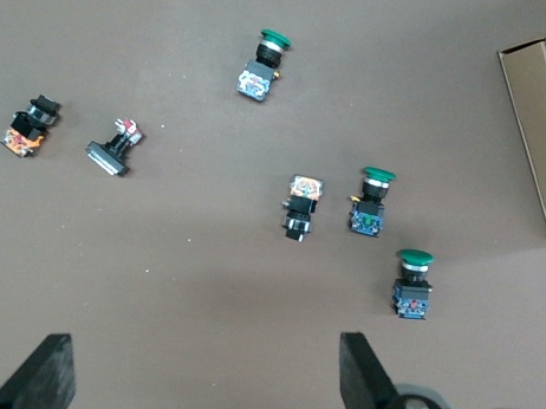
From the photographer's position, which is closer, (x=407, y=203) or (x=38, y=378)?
(x=38, y=378)

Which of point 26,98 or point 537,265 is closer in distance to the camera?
point 26,98

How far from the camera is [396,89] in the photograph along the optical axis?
547 mm

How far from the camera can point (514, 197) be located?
0.57 meters

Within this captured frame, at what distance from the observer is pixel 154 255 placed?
0.57m

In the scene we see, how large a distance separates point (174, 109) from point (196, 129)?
0.04m

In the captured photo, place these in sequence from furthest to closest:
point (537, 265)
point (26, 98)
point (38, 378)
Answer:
1. point (537, 265)
2. point (26, 98)
3. point (38, 378)

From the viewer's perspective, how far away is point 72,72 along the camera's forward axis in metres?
0.54

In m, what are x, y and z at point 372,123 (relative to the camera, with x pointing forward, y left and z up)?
(0.551, -0.118, 0.097)

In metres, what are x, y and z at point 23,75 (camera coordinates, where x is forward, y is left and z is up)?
(0.535, 0.310, 0.160)

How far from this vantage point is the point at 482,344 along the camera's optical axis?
0.59 m

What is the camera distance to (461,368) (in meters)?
0.59

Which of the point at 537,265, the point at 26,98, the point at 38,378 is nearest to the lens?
the point at 38,378

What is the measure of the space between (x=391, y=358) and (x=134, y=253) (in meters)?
0.35

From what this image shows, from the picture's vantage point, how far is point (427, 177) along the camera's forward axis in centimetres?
56.1

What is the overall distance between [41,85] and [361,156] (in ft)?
1.31

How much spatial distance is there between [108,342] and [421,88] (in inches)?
19.72

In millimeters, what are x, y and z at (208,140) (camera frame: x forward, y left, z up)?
(550, 79, 79)

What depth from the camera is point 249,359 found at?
23.16 inches

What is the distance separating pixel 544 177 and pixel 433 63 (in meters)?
0.18

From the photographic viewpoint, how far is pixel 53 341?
0.14 meters

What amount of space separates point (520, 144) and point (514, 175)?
0.121 feet
